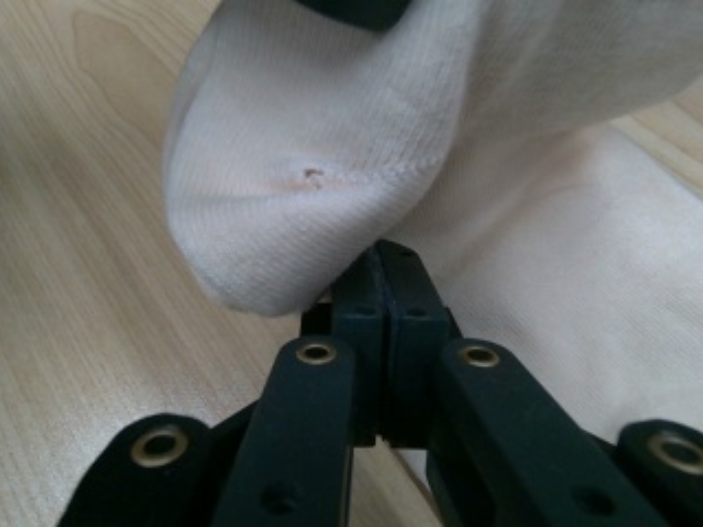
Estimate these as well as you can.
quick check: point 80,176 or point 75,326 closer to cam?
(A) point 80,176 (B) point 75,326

(B) point 75,326

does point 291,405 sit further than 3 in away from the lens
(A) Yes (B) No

(B) No

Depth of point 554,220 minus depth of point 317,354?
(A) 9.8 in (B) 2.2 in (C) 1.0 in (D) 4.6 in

(B) 2.2 in

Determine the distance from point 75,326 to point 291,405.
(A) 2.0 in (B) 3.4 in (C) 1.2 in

(B) 3.4 in

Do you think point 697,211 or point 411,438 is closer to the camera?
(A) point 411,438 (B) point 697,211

(A) point 411,438

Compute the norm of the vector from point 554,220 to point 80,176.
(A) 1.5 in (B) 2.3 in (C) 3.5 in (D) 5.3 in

(D) 5.3 in

